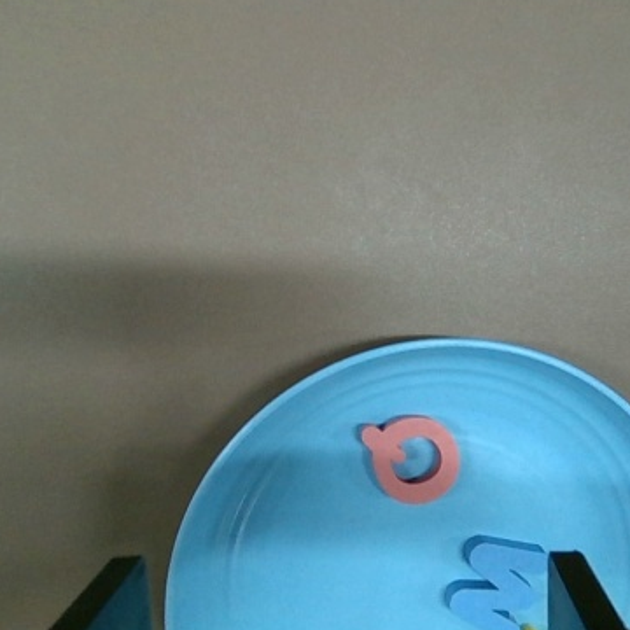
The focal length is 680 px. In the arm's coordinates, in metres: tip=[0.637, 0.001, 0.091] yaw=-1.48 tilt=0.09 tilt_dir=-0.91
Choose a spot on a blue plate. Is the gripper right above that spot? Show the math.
Blue plate: pixel (268, 592)
Going straight down, the gripper lands at: (344, 462)
Gap right in the picture ~ -0.030 m
Gap up in the picture ~ -0.049 m
Picture right, in the arm's axes = (cos(yaw), sin(yaw)) = (cos(-1.48), sin(-1.48)) = (0.091, -0.996)
Picture up, in the arm's axes = (-sin(yaw), cos(yaw)) = (0.996, 0.091)
Move = gap right * picture right + gap up * picture up = -0.030 * (0.091, -0.996) + (-0.049) * (0.996, 0.091) = (-0.052, 0.025) m
Target = tip + move = (0.637, 0.001) + (-0.052, 0.025) = (0.585, 0.026) m
Length of the move = sqrt((-0.052)**2 + 0.025**2) = 0.058 m
Lined up (within 0.02 m)? 0.058 >= 0.02, so no
